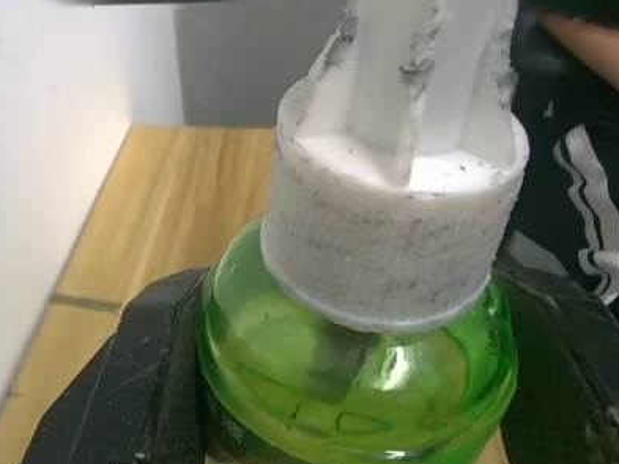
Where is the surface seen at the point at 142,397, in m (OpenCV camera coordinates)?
(-0.017, 0.016, 0.062)

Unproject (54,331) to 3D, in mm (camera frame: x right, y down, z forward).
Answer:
(-161, 62, 388)

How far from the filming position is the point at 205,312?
7.6 cm

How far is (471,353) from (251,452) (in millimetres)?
27

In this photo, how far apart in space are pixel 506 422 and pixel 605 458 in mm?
20

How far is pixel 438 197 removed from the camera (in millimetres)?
57

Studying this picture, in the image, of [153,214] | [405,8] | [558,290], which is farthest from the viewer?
[153,214]

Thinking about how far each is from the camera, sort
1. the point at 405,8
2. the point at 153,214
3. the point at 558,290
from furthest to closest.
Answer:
the point at 153,214
the point at 558,290
the point at 405,8

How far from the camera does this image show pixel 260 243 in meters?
0.071

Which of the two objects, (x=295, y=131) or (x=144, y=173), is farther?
(x=144, y=173)

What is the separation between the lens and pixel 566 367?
0.068 m

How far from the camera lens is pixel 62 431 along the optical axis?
60 millimetres

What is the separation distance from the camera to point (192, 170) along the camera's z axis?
522 millimetres

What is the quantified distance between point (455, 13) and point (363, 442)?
4.4 cm

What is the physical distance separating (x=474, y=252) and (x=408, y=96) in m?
0.017

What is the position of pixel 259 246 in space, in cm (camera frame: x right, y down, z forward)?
(-0.6, 0.1, 7.2)

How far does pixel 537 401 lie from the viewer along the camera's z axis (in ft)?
0.239

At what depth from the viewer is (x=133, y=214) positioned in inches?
18.68

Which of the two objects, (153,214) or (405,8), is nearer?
(405,8)

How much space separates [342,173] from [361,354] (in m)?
0.021

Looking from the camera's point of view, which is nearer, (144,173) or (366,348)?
(366,348)

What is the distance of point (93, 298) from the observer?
408 mm
